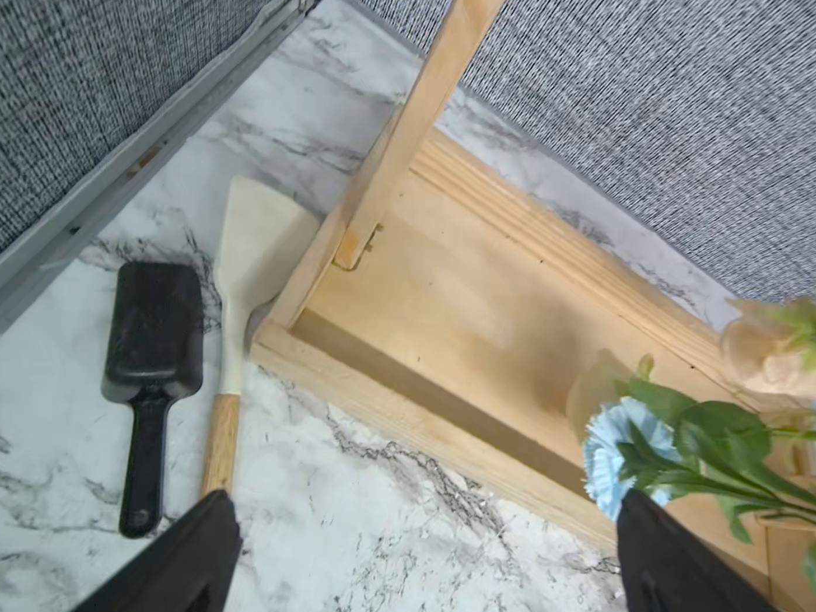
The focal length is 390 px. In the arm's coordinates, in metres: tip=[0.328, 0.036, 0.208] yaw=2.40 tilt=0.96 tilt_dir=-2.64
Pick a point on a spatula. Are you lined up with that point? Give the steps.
Spatula: pixel (246, 269)
Where the gripper would land if it went straight down: (296, 485)
Gap right in the image ≈ -0.052 m
Gap up in the image ≈ 0.126 m
Image right, in the arm's axes = (cos(yaw), sin(yaw)) = (cos(2.40), sin(2.40)) = (-0.737, 0.675)
Image up, in the arm's axes = (-sin(yaw), cos(yaw)) = (-0.675, -0.737)
Move = gap right × image right + gap up × image up = -0.052 × (-0.737, 0.675) + 0.126 × (-0.675, -0.737) = (-0.047, -0.128) m
Target = tip + move = (0.328, 0.036) + (-0.047, -0.128) = (0.281, -0.092) m
Distance to move = √((-0.047)² + (-0.128)²) = 0.136 m
Lined up (within 0.02 m)? 0.136 ≥ 0.02, so no
